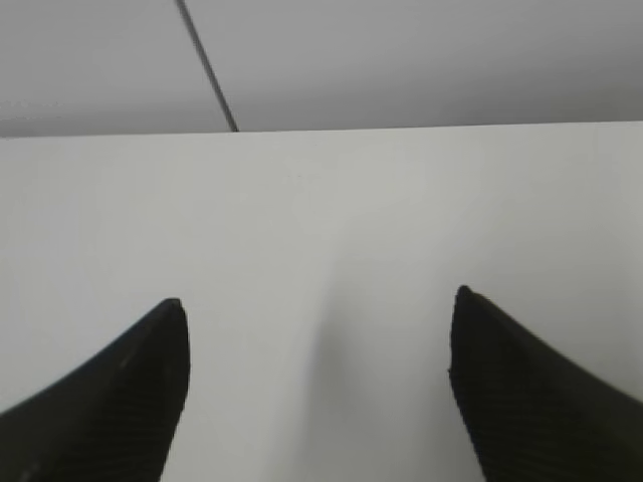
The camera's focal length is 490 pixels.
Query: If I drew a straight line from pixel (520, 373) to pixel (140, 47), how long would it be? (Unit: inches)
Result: ~11.8 in.
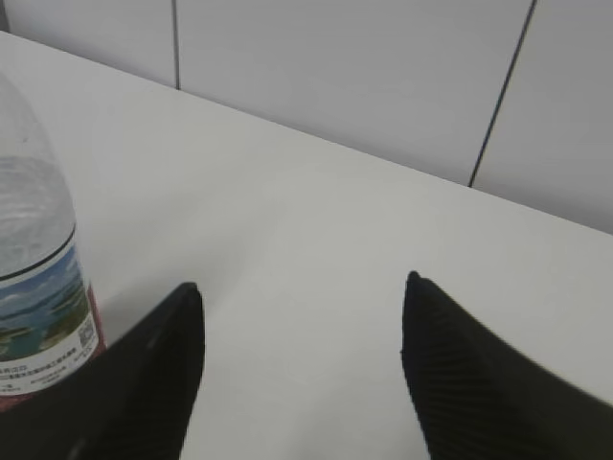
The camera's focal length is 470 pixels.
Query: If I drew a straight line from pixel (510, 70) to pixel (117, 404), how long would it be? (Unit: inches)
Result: ~19.0 in.
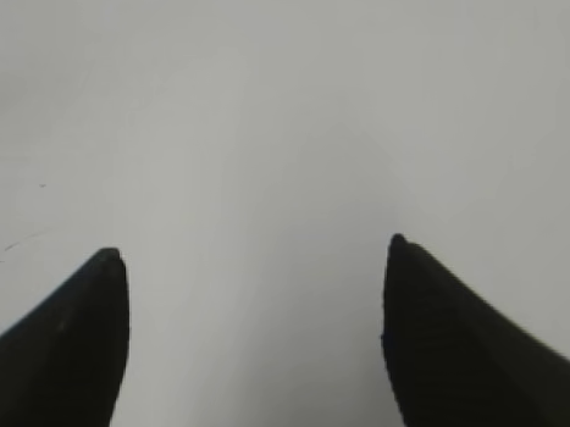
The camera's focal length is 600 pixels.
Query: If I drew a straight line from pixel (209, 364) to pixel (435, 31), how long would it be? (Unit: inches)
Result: ~12.0 in.
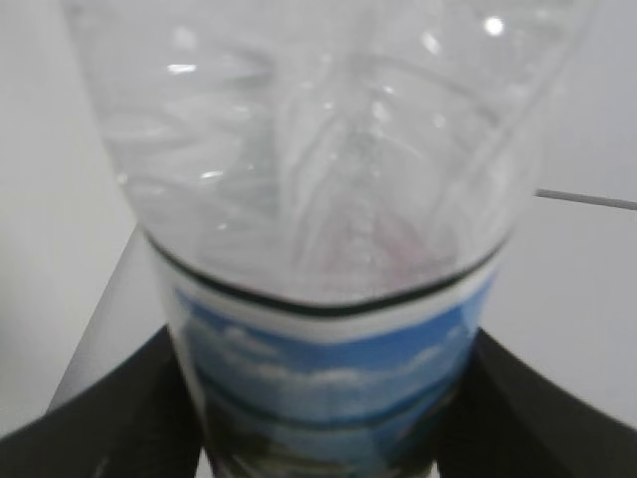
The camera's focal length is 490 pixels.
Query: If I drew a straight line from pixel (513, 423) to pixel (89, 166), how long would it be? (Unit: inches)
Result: ~13.0 in.
